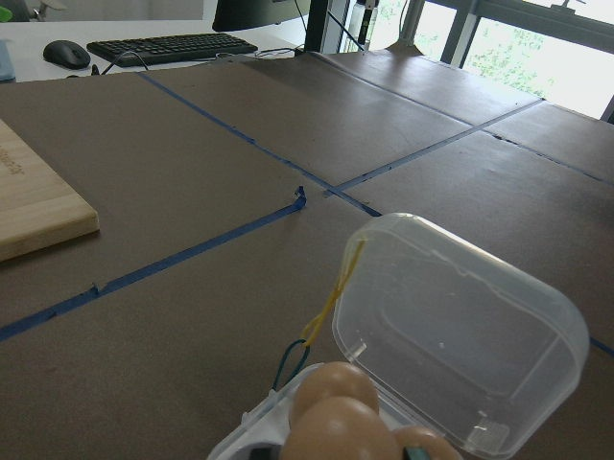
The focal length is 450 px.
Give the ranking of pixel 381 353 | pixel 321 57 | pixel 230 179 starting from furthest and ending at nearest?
pixel 321 57
pixel 230 179
pixel 381 353

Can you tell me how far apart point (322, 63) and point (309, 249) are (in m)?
0.649

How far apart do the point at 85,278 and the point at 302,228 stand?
187mm

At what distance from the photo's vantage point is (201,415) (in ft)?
0.816

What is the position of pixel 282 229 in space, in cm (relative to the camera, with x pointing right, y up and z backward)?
(-2.3, 0.3, -41.1)

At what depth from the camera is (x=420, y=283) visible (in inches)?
7.93

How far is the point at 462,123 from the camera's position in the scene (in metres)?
0.773

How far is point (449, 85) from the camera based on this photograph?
0.972 meters

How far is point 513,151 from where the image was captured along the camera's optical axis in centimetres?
70.1

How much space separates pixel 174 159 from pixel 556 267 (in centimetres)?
41.0

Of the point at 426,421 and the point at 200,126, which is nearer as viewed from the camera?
the point at 426,421

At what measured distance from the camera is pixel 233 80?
0.733m

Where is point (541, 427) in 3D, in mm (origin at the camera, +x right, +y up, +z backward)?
(149, -125, -284)

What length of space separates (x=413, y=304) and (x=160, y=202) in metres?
0.278

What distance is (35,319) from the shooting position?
11.02 inches

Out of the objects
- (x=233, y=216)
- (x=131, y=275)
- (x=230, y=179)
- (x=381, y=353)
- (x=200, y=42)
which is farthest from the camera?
(x=200, y=42)

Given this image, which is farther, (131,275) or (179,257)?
(179,257)

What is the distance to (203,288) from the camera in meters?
0.329

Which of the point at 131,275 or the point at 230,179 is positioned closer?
the point at 131,275

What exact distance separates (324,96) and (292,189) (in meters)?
0.341

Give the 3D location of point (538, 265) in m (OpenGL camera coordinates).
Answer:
(0.229, -0.033, -0.441)

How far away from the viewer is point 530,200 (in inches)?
22.23

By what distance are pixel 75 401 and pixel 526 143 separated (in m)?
0.746
